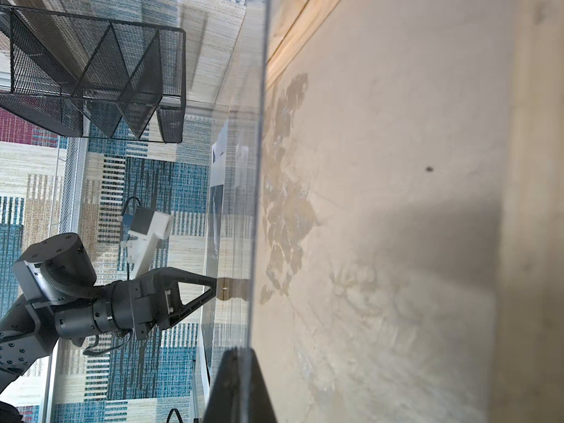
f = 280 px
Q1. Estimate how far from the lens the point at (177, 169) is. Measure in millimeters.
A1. about 824 mm

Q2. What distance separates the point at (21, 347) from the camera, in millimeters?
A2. about 292 mm

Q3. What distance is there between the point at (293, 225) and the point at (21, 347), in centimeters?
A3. about 36.6 cm

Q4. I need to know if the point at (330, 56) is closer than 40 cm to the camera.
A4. yes

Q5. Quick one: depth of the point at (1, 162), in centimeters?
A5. about 64.6 cm

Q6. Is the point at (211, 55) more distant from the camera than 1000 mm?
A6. no

